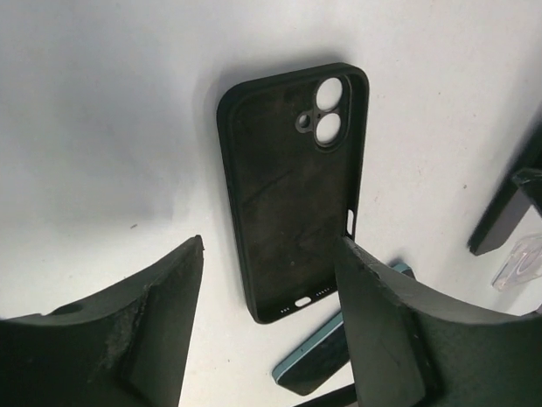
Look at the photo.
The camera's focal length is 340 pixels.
Input: Tell me how far it is between the surface at (179, 217) and the surface at (288, 118). [inches] Roughly is fine. Answer in a sentence.
Output: The direct distance between the surface at (179, 217) and the surface at (288, 118) works out to 3in.
Input: How much distance lies between the surface at (464, 79) and the surface at (216, 80), point to point in inches? Roughly is fine. Answer in a sentence.
Output: Going straight from the surface at (464, 79) to the surface at (216, 80) covers 7in.
Input: At what distance from the camera does the surface at (295, 341) appear in inches? Roughly is fine. Answer in a sentence.
Output: Relative to the camera, the surface at (295, 341) sits at a depth of 11in.
Input: Can you tell if the surface at (179, 217) is more than 9in away from the camera? Answer yes or no.
Output: no
Input: how far away is the surface at (42, 264) from the camera in this shot
[inches] Roughly is fine. Answer in a sentence.
Output: The distance from the camera to the surface at (42, 264) comes out to 5in.
Input: The surface at (173, 66) is how far from the camera in inches? Roughly is fine. Answer in a sentence.
Output: The surface at (173, 66) appears at a camera distance of 5in.
